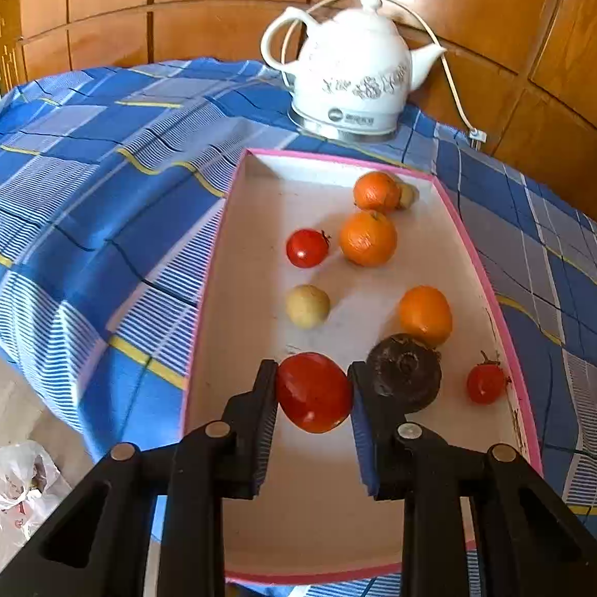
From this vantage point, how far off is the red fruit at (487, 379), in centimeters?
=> ~16.3 cm.
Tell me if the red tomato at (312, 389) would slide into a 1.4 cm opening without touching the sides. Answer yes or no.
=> No.
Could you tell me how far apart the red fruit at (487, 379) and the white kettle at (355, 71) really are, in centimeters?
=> ~32.9 cm.
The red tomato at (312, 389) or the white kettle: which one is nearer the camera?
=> The red tomato.
